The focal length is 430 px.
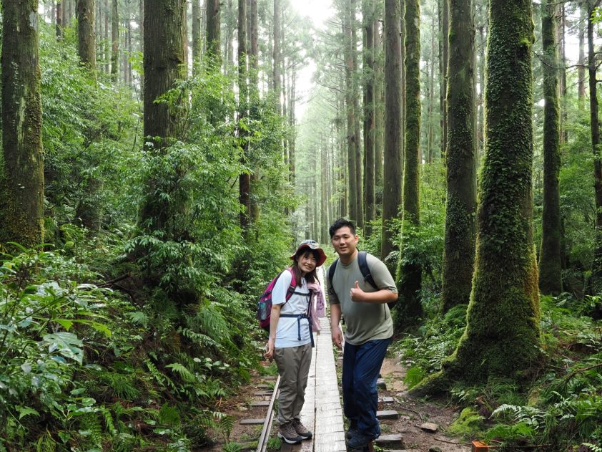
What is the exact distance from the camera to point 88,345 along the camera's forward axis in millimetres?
4983

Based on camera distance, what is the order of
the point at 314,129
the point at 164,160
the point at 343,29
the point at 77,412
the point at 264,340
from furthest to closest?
the point at 314,129
the point at 343,29
the point at 264,340
the point at 164,160
the point at 77,412

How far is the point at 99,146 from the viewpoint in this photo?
10470 millimetres

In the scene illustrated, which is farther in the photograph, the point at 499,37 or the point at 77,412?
the point at 499,37

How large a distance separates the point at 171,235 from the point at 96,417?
314cm

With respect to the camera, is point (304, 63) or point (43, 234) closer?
point (43, 234)

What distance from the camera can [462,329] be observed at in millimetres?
7912

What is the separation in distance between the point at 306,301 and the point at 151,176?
338 cm

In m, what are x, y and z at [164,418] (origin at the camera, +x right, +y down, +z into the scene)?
(-1.60, 2.26, 5.11)

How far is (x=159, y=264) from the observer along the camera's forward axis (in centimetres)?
696

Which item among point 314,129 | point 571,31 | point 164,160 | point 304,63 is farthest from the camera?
point 314,129

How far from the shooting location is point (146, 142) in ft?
24.0

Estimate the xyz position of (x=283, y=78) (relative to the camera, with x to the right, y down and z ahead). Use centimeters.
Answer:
(-173, -1493, 4299)

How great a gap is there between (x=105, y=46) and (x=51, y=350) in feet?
63.1

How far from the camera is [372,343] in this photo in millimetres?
4592

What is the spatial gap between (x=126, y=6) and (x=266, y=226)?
3173cm

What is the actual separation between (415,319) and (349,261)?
658cm

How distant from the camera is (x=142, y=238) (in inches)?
256

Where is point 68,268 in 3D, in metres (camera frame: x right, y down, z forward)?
(-2.74, 0.50, 5.16)

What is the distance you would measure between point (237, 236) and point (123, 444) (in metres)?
4.33

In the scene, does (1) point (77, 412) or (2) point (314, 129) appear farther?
(2) point (314, 129)

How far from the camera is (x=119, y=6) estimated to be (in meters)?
37.0

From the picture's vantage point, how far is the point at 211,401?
6.26 metres
